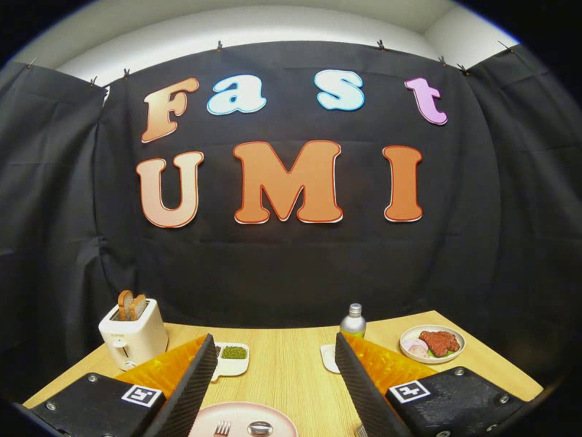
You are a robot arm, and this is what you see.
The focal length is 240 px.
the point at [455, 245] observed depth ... 0.73 meters
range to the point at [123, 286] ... 0.77 meters
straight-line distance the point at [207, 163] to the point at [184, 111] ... 0.27 meters
